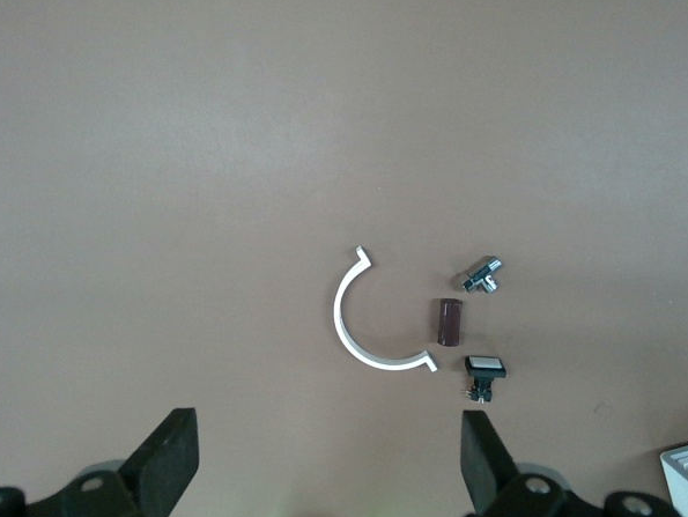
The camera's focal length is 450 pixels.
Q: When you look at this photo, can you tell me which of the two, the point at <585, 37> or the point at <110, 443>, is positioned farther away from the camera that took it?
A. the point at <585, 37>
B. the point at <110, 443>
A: B.
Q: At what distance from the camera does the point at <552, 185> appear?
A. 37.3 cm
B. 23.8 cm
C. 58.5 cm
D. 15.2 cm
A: C.
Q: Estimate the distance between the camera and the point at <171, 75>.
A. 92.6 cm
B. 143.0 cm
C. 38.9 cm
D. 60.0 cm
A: D.
